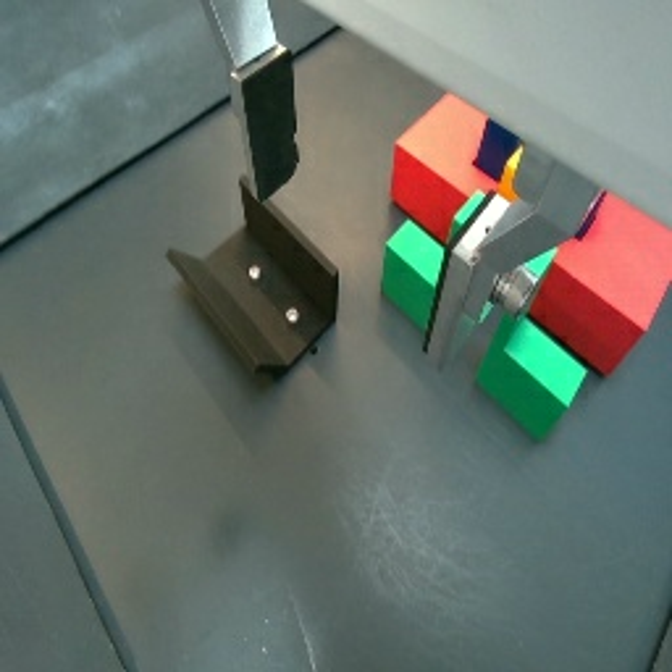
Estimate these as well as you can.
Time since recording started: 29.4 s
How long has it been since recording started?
29.4 seconds
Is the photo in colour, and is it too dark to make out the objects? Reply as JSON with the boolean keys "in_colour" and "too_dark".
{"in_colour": true, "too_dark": false}
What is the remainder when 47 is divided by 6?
The remainder is 5, since 6 times 7 is 42.
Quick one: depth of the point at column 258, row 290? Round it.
about 36 cm
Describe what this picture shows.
Metal gripper fingers reach over a dark grey surface holding a black angled bracket with two screws and a group of red and green blocks.
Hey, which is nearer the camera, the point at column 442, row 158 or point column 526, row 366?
point column 526, row 366
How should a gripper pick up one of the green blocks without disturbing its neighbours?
Close the jaws gently on two opposite flat faces and lift straight up, keeping clear of the adjacent blocks.
